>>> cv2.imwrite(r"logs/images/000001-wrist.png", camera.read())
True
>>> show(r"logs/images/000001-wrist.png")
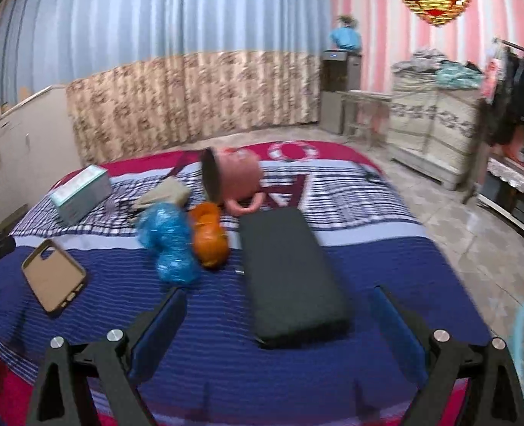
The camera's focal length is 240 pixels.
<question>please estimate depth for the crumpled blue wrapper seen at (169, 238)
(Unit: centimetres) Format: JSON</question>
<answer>{"estimate_cm": 21.4}</answer>
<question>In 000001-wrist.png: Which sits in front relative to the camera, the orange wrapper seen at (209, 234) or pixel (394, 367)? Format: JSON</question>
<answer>{"estimate": "pixel (394, 367)"}</answer>
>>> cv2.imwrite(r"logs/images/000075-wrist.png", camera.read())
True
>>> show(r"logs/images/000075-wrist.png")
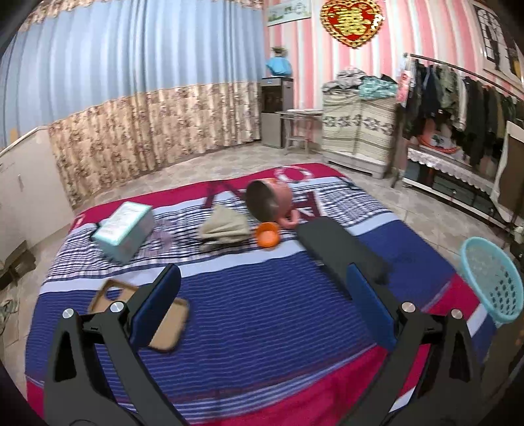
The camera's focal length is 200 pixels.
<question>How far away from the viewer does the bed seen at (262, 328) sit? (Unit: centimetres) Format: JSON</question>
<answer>{"estimate_cm": 19.5}</answer>
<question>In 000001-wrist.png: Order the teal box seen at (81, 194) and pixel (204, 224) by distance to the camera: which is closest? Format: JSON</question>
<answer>{"estimate": "pixel (204, 224)"}</answer>
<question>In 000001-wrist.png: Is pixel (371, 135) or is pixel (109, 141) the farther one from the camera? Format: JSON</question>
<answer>{"estimate": "pixel (371, 135)"}</answer>
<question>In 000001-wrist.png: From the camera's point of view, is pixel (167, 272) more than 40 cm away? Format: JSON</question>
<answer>{"estimate": false}</answer>
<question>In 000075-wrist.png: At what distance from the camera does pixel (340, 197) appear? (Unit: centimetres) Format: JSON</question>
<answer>{"estimate_cm": 41.5}</answer>
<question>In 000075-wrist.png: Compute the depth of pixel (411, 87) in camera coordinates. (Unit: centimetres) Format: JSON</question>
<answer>{"estimate_cm": 113.9}</answer>
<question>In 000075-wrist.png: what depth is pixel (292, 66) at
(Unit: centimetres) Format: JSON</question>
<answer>{"estimate_cm": 234.0}</answer>
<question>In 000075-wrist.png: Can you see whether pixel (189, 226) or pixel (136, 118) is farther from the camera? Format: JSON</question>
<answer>{"estimate": "pixel (136, 118)"}</answer>
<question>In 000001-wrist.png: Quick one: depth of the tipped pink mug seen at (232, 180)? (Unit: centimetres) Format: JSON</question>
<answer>{"estimate_cm": 28.4}</answer>
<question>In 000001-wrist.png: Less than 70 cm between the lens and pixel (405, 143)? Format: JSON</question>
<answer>{"estimate": false}</answer>
